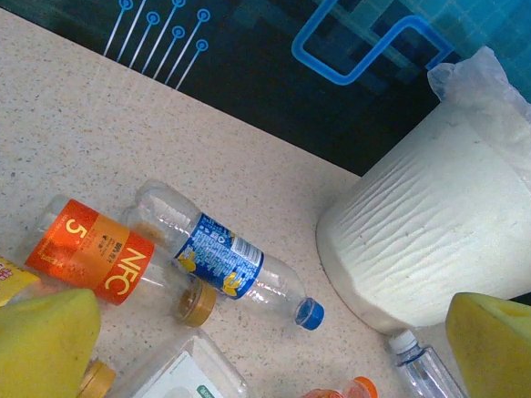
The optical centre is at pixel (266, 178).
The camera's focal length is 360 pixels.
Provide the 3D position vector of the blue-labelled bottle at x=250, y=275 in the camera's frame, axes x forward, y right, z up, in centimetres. 34.2, -1.6, -9.3
